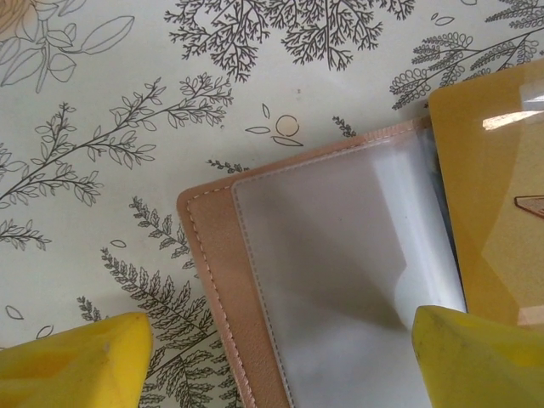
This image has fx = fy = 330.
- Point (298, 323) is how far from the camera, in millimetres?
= 105
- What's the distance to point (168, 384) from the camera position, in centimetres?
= 11
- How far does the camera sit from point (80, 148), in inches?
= 4
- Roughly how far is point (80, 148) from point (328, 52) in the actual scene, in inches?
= 4
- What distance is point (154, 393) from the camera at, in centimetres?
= 11
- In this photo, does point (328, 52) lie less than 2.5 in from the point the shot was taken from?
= No
